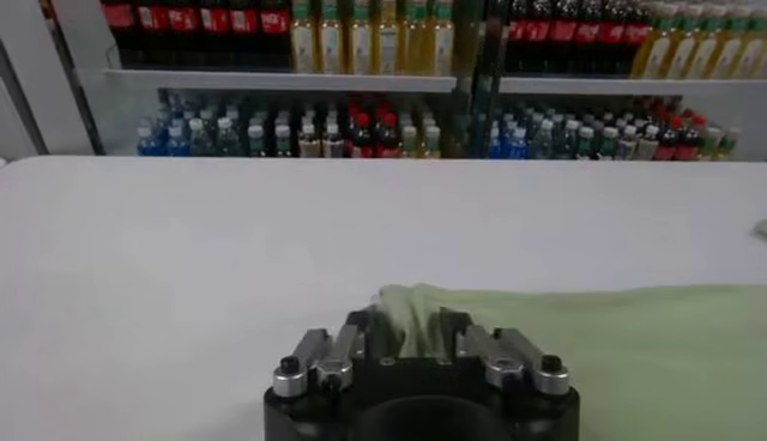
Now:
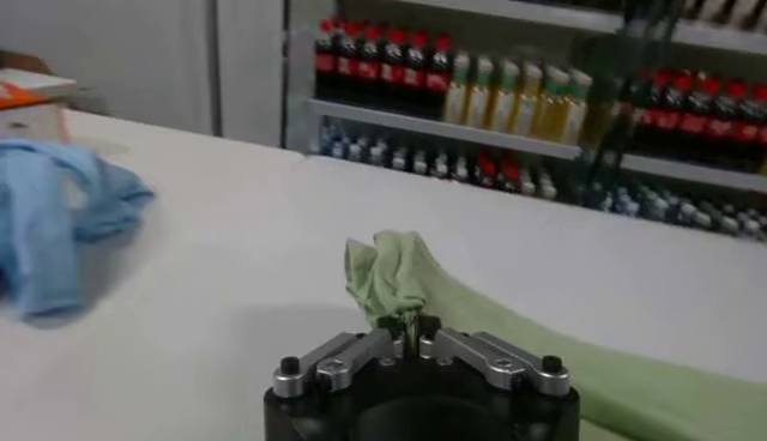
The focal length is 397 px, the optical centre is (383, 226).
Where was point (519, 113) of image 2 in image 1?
[381, 47]
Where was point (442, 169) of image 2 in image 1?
[309, 130]
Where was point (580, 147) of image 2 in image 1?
[455, 77]
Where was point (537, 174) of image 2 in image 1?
[418, 114]
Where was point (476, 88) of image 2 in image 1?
[324, 23]
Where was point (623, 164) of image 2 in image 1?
[502, 88]
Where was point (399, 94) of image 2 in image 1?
[231, 45]
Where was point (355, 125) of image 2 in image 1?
[198, 93]
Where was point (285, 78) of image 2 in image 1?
[61, 45]
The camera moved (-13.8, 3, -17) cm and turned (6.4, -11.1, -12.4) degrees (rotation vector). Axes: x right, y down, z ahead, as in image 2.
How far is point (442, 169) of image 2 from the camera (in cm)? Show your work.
In image 1: (309, 130)
Lens distortion: small
Without the rotation = (309, 130) rotated by (-6.4, 11.1, 12.4) degrees = (404, 172)
Shift in x = 404 - 442 = -38 px
Pixels from centre = 404 - 383 = 21 px
Depth = (focal length × move right - pixels from centre × move ahead) / shift = (397 × (-13.8) - 21 × (-17)) / (-38) = (-5478.6 - (-357)) / (-38) = -5121.6 / (-38) = 134.8 cm
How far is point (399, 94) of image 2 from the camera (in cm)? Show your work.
In image 1: (231, 45)
Lens distortion: small
Without the rotation = (231, 45) rotated by (-6.4, 11.1, 12.4) degrees = (352, 85)
Shift in x = 352 - 399 = -47 px
Pixels from centre = 352 - 383 = -31 px
Depth = (focal length × move right - pixels from centre × move ahead) / shift = (397 × (-13.8) - (-31) × (-17)) / (-47) = (-5478.6 - 527) / (-47) = -6005.6 / (-47) = 127.8 cm
